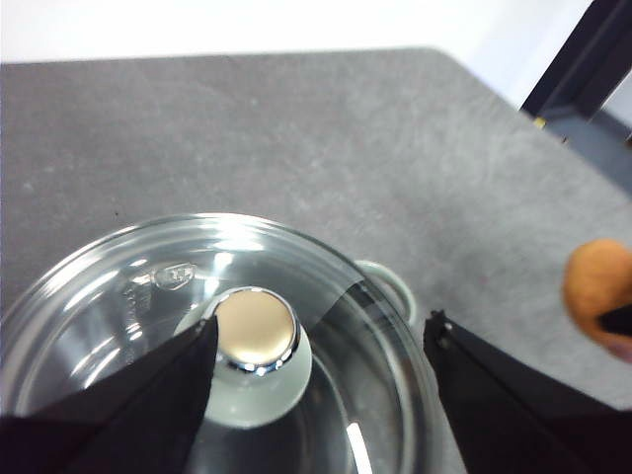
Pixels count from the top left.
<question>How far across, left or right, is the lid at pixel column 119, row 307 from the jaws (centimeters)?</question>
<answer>13 cm left</answer>
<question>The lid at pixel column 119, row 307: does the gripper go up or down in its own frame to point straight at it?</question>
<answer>Down</answer>
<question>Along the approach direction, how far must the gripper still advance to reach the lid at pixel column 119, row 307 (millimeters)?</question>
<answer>About 139 mm</answer>
